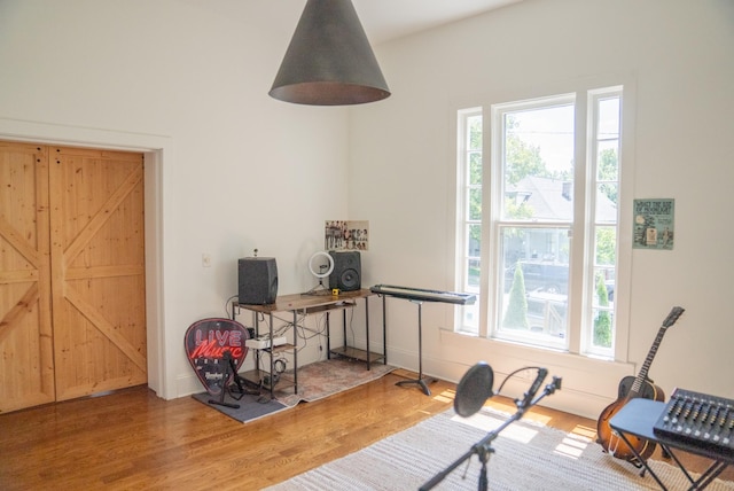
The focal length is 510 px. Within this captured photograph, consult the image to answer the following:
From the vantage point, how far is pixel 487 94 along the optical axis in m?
4.14

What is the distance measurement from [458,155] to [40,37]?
3.15m

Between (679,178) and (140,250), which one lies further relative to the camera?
(140,250)

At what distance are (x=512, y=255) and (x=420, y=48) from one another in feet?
6.66

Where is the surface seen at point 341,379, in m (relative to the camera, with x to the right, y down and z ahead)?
(-0.23, 1.19, 4.52)

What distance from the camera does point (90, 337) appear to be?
3.95 m

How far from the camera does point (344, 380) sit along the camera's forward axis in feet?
14.7

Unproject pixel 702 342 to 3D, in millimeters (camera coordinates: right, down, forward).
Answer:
(2120, 612, 3219)

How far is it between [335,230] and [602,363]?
274 cm

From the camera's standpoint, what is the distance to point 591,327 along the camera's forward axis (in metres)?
3.75

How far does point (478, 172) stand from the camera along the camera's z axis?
435cm

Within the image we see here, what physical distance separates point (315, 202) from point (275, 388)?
1.83 metres

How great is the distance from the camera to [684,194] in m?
3.25

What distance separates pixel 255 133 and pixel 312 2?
233 centimetres

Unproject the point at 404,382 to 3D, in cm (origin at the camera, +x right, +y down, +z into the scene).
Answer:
(32, 118, 438)

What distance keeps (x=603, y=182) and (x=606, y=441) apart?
1.75 m

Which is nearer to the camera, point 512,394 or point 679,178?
point 679,178

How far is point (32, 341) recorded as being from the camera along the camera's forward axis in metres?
3.69

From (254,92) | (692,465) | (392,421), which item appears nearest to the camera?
(692,465)

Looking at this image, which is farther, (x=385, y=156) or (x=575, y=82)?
(x=385, y=156)

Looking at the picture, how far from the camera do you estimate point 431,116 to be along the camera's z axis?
454 cm

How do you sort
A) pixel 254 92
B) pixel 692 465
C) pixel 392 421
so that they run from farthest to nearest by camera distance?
1. pixel 254 92
2. pixel 392 421
3. pixel 692 465

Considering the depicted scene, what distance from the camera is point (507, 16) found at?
399cm
